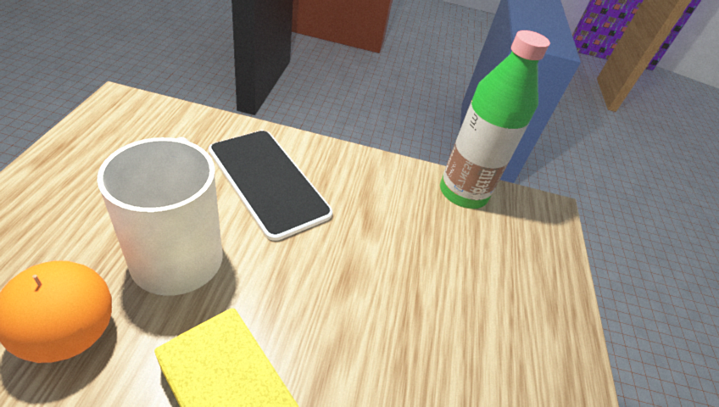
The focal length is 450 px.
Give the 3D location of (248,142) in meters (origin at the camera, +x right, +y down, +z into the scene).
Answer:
(-0.129, -0.071, 0.527)

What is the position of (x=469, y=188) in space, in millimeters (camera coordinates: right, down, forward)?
(121, -16, 499)

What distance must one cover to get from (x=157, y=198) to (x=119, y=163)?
59mm

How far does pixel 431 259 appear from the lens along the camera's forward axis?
460 mm

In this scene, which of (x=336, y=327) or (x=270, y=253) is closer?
(x=336, y=327)

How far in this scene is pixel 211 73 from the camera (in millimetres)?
1929

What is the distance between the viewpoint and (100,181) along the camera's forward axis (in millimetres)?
323

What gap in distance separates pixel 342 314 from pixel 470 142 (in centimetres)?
21.7

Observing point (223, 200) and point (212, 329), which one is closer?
point (212, 329)

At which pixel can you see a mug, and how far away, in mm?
(169, 233), 332 mm

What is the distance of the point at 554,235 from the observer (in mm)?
512

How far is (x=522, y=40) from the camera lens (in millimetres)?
398

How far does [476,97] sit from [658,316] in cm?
132.5

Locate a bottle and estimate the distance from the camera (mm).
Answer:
(494,124), 438 mm

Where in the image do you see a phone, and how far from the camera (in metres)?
(270, 184), 0.486 metres

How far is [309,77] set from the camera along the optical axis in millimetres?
2027

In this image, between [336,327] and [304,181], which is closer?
[336,327]

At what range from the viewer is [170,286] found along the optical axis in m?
0.377

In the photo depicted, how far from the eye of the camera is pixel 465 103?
6.462 ft

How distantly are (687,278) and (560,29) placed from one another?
36.93 inches
